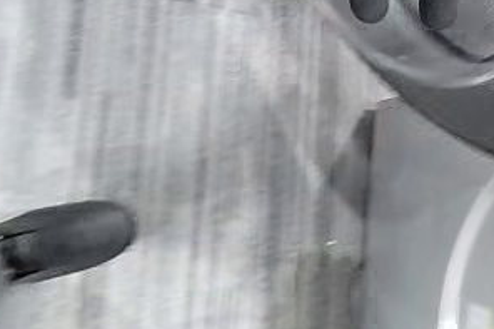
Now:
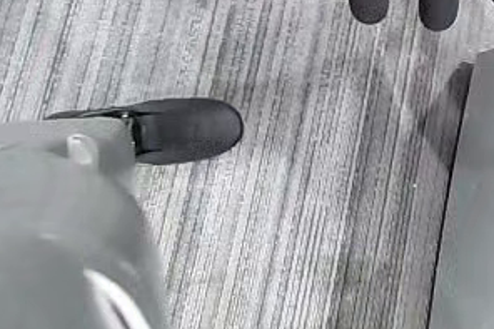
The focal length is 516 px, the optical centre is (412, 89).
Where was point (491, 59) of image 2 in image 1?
[391, 108]
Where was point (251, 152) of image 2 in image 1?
[147, 243]
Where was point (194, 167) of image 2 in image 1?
[84, 274]
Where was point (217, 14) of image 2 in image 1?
[87, 103]
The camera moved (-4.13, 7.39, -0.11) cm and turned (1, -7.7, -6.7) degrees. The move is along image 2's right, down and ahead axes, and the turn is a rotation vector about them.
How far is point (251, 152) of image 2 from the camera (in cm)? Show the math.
Same point in image 1: (147, 243)
Lens distortion: small
Without the rotation = (147, 243) rotated by (-1, 7.7, 6.7) degrees = (213, 217)
Shift in y = 217 − 152 = 65 px
Pixels from centre = 217 − 89 = 128 px
Depth = (focal length × move down − pixels from centre × move ahead) / shift = (516 × 7.39 − 128 × (-0.11)) / 65 = (3813.24 − (-14.08)) / 65 = 3827.32 / 65 = 58.9 cm
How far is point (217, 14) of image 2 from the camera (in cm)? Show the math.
Same point in image 1: (87, 103)
Lens distortion: small
Without the rotation = (87, 103) rotated by (-1, 7.7, 6.7) degrees = (177, 79)
Shift in y = 79 − 14 = 65 px
Pixels from centre = 79 − 89 = -10 px
Depth = (focal length × move down − pixels from centre × move ahead) / shift = (516 × 7.39 − (-10) × (-0.11)) / 65 = (3813.24 − 1.1) / 65 = 3812.14 / 65 = 58.6 cm
